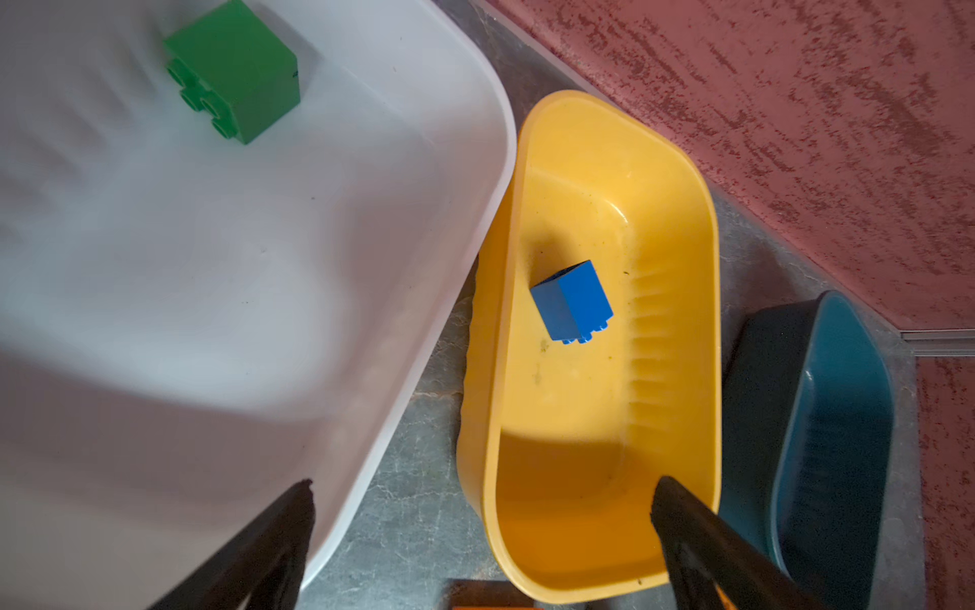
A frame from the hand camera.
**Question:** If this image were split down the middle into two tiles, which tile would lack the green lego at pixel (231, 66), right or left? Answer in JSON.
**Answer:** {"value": "right"}

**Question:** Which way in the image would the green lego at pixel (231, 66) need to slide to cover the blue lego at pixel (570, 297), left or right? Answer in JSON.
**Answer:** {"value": "right"}

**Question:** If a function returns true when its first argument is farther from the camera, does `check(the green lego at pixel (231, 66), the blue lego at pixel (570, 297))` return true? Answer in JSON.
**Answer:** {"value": "no"}

